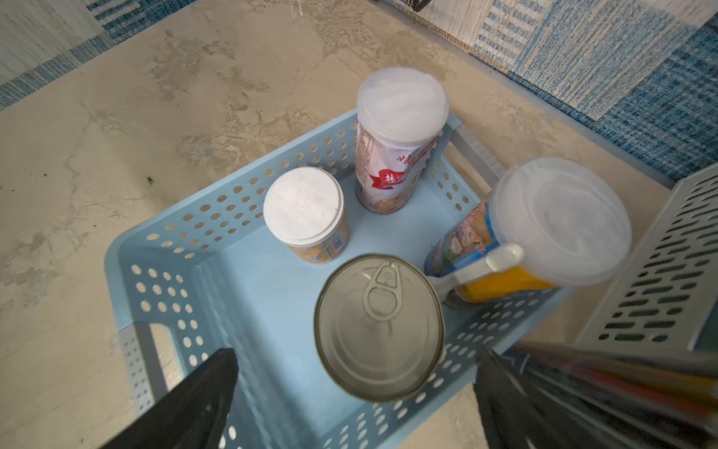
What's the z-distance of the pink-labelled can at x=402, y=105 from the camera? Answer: About 18.5 centimeters.
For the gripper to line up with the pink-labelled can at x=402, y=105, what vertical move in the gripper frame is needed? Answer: Shift 7.7 centimeters up to line up.
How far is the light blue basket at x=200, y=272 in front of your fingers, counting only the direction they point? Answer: 15.2 centimeters along the approach axis.
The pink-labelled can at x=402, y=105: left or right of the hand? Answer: Hmm, right.
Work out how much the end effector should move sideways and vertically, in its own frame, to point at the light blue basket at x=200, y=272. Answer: Move the gripper 16.4 centimeters left and 7.3 centimeters down.
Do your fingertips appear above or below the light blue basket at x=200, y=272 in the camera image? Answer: The fingertips appear below the light blue basket at x=200, y=272 in the camera image.
